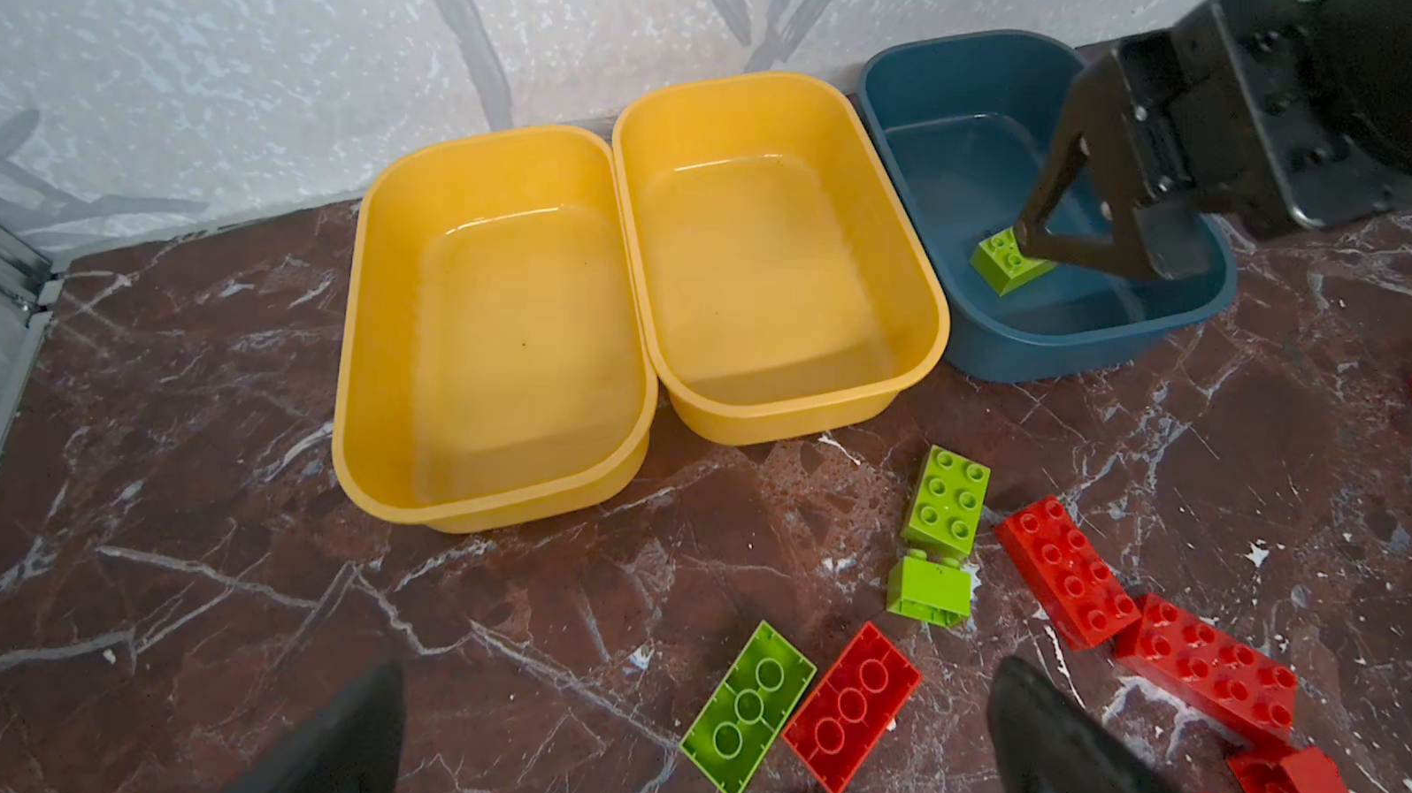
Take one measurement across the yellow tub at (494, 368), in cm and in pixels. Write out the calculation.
True size ~ 17.4 cm
Opposite edges: (341, 361), (633, 302)
Size in the image = sqrt((633 - 341)**2 + (361 - 302)**2) = 298 px
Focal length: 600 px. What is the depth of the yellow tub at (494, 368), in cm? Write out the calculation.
Distance = focal length * true size / size in the image = 600 * 17.4 / 298 = 35.0 cm
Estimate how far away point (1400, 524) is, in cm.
32.1
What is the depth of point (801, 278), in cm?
40.8
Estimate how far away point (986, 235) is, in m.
0.42
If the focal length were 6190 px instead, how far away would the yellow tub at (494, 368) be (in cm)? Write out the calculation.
Distance = focal length * true size / size in the image = 6190 * 17.4 / 298 = 361.4 cm
